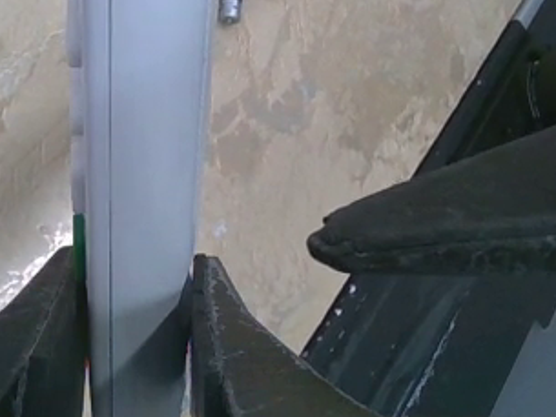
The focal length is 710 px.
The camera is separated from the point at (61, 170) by 278 millimetres.
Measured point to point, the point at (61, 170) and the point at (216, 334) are 198 millimetres apart.
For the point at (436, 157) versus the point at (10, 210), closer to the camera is the point at (10, 210).
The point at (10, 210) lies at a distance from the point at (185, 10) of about 199 millimetres.
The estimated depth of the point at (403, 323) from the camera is 377 millimetres.
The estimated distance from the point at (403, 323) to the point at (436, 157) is 94 millimetres.
